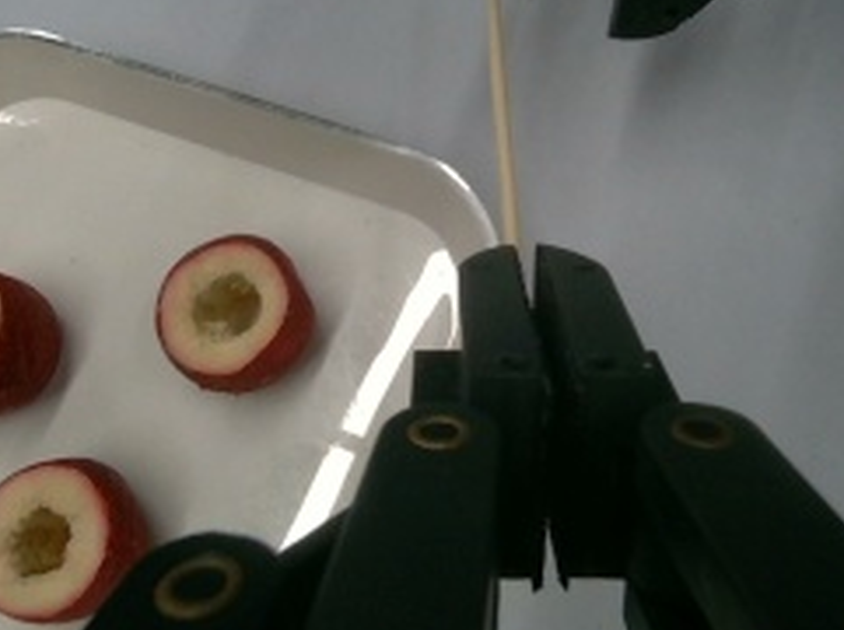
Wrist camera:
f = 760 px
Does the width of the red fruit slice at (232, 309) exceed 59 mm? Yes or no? No.
